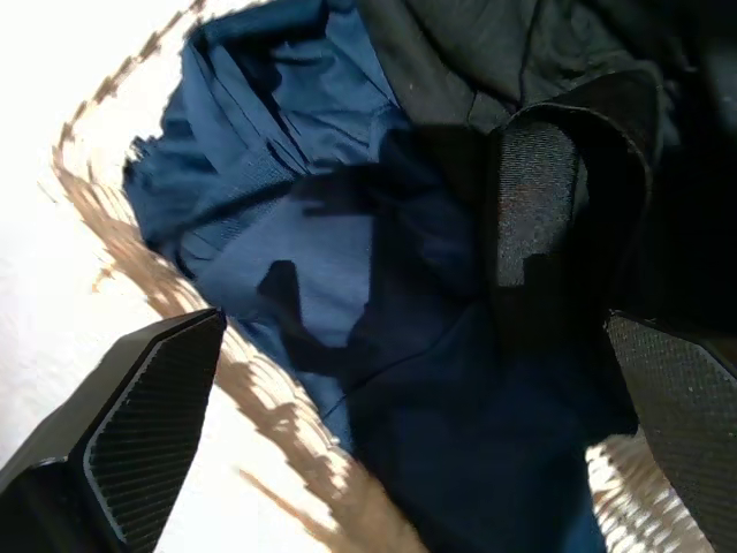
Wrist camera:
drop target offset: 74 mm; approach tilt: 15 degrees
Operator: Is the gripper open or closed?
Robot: The gripper is open, with its fingers spread apart.
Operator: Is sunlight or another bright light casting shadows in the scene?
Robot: Yes, there are sharp shadows from a bright light.
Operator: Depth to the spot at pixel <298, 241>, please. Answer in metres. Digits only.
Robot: 0.199
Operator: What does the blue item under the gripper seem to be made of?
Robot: It seems to be made of soft woven or knit fabric.
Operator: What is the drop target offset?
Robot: 74 mm
